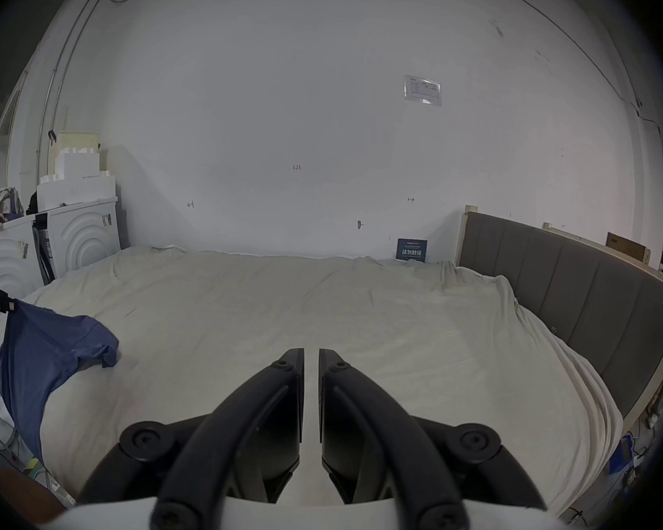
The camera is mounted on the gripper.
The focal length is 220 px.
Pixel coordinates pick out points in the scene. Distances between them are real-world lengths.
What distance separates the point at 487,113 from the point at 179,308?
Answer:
About 178.1 cm.
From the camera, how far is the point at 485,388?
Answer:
About 35.0 cm.
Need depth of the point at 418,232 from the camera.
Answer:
About 116.4 cm.
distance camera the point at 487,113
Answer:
About 92.5 cm.
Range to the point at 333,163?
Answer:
About 105.0 cm.
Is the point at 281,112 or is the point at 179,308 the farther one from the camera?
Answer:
The point at 281,112.
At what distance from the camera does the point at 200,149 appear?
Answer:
About 100.4 cm.
